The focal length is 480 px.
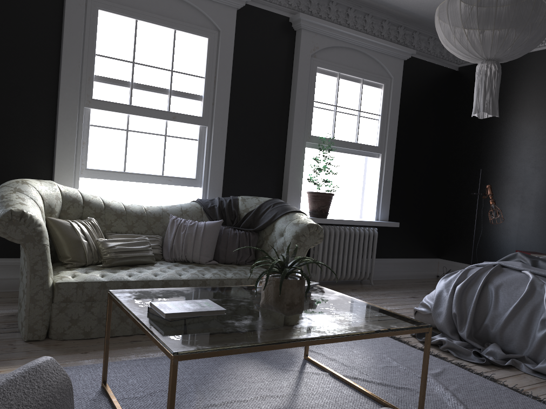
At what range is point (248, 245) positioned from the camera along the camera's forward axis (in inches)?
190

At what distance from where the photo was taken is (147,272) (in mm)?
3967

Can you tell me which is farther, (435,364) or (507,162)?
(507,162)

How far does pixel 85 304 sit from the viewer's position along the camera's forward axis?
3558 millimetres

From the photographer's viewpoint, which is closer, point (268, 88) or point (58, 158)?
point (58, 158)

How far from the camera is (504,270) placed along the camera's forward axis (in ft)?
14.6

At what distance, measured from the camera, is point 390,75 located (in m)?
7.04

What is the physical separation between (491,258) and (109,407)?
6307 mm

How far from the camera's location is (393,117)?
7.09 meters

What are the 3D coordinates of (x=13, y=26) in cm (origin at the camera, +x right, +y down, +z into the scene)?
(-249, -171, 463)

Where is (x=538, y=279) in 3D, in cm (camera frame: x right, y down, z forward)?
(220, 62, 395)

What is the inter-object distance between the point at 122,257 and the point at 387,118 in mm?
4569

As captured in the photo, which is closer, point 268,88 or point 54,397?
point 54,397

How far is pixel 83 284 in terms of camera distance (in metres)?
3.55

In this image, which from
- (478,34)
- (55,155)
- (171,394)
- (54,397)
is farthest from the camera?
(55,155)

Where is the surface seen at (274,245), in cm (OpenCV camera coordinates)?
(1, 41, 479)

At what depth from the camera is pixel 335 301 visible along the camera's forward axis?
293cm

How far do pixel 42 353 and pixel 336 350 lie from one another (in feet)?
6.94

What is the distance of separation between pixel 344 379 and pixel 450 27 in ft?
8.04

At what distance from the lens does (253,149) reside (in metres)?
6.07

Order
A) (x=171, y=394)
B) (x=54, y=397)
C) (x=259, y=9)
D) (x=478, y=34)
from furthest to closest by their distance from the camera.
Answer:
(x=259, y=9) → (x=478, y=34) → (x=171, y=394) → (x=54, y=397)

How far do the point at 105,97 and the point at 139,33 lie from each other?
800 mm

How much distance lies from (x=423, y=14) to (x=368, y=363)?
5.34m
